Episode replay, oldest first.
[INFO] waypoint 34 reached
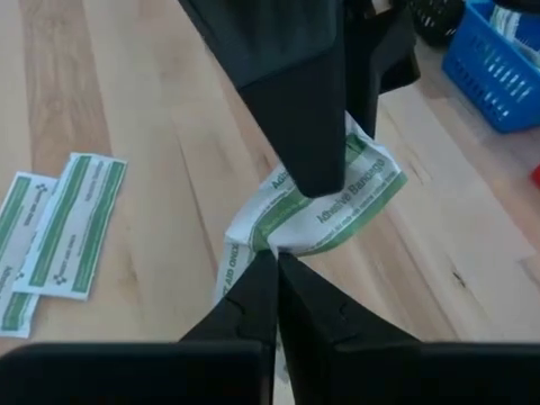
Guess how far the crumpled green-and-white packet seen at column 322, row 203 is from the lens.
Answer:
11.5 cm.
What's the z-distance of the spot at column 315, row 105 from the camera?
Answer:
9.6 cm.
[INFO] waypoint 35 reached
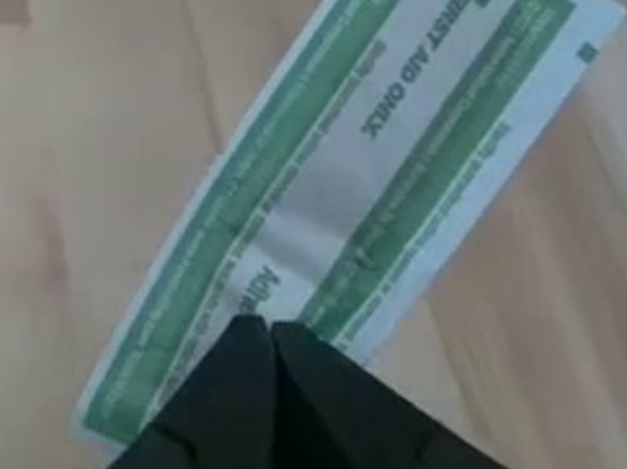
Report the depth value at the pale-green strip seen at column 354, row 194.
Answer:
11.6 cm.
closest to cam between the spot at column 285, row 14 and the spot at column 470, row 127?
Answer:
The spot at column 470, row 127.
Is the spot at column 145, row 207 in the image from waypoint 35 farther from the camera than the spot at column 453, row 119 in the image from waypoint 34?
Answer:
No.
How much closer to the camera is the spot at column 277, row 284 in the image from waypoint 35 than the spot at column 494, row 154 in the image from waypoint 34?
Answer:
19.6 cm.
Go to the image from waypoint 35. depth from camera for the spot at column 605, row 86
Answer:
28.3 cm.
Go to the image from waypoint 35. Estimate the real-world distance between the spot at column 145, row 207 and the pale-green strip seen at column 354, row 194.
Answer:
8.8 cm.
